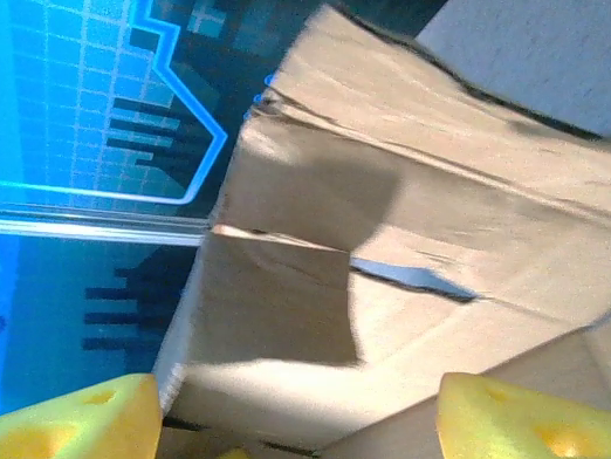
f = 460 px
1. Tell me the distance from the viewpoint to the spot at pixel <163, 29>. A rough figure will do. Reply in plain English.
18 inches.
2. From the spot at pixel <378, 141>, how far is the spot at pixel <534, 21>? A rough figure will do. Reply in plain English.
It comes to 14 inches.
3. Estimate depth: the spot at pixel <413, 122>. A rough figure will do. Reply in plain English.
About 4 inches from the camera.
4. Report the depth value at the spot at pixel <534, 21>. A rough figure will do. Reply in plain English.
15 inches from the camera.
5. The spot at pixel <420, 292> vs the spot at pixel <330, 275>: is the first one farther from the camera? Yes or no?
yes
